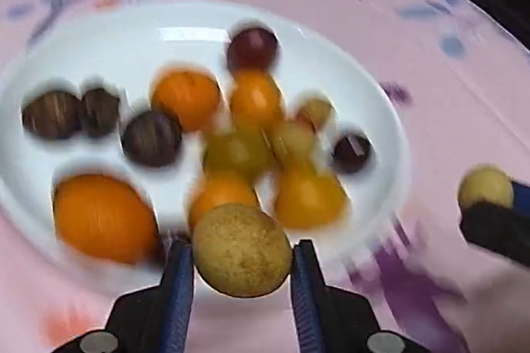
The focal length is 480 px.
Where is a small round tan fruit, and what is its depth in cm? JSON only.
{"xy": [239, 245], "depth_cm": 12.0}
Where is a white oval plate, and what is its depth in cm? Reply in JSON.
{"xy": [120, 48], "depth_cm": 34.1}
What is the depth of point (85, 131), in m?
0.272
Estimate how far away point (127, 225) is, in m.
0.187
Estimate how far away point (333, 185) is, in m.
0.243
